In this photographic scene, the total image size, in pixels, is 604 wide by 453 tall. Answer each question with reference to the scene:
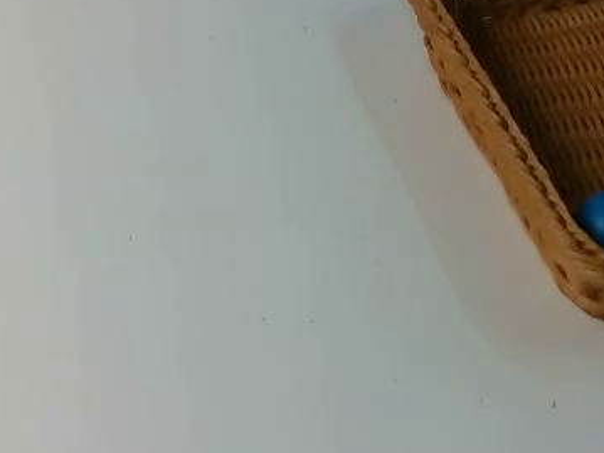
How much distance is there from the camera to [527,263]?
0.523 m

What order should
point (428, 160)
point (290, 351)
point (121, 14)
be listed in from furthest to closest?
1. point (121, 14)
2. point (428, 160)
3. point (290, 351)

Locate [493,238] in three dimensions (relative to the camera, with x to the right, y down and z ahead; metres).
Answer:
(0.099, 0.006, 0.535)

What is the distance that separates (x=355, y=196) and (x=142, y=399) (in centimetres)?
16.8

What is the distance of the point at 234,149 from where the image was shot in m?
0.581

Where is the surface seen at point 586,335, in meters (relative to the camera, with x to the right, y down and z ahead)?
(0.135, 0.052, 0.492)

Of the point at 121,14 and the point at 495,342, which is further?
the point at 121,14

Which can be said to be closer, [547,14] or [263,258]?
[263,258]

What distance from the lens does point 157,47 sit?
0.646m

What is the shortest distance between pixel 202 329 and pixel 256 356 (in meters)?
0.030

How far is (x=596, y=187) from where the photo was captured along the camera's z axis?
55.6 centimetres

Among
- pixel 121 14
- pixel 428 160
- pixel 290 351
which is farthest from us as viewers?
pixel 121 14

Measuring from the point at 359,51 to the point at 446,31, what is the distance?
95 mm

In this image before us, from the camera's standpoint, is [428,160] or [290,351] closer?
[290,351]

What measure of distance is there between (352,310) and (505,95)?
0.611 feet

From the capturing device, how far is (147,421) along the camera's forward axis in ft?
1.483

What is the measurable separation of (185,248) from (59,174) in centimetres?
9.0

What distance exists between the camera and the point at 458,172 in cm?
57.0

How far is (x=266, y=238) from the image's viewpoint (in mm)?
532

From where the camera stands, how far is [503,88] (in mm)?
614

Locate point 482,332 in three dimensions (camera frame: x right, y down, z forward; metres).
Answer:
(0.086, 0.051, 0.492)

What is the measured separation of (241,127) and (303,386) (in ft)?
0.607

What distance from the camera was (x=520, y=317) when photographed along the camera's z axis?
1.636 ft
